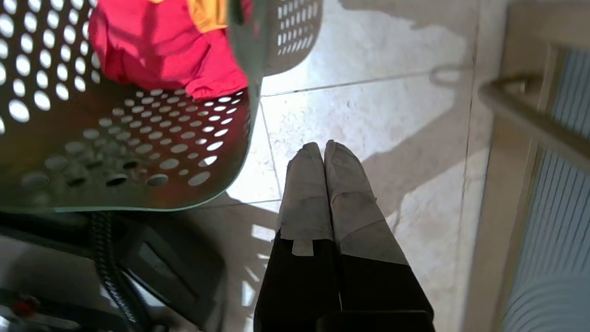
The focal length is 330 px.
Depth estimate for the basket @ (95, 134), please. In inches, please. Use a full sentence. The basket @ (95, 134) appears at a camera distance of 14.0 inches.
Of the spot at pixel (467, 305) and the spot at pixel (207, 116), which one is farther from the camera? Use a full sentence. Between the spot at pixel (207, 116) and the spot at pixel (467, 305), the more distant from the lens is the spot at pixel (467, 305).
what depth is the spot at pixel (484, 191) at
In inches, please. Use a full sentence. Measured from the camera, the spot at pixel (484, 191) is 23.4 inches away.
What's the 3D distance the spot at pixel (484, 191) to the basket @ (95, 134)? In inches, please. Use a full sentence. The distance separating the spot at pixel (484, 191) and the basket @ (95, 134) is roughly 24.4 inches.
Straight-line distance, the spot at pixel (200, 89) to the spot at pixel (467, 305)? In inches, please. Use a full sentence. From the spot at pixel (200, 89) to the spot at pixel (467, 305) it is 28.5 inches.
Q: distance between the spot at pixel (492, 146) and the spot at pixel (196, 234)? In inches, please. Use a full sentence. The Euclidean distance from the spot at pixel (492, 146) to the spot at pixel (196, 234) measures 22.6 inches.
Looking at this photo, would you say the spot at pixel (196, 234) is nearer to the camera than the spot at pixel (32, 100)? No
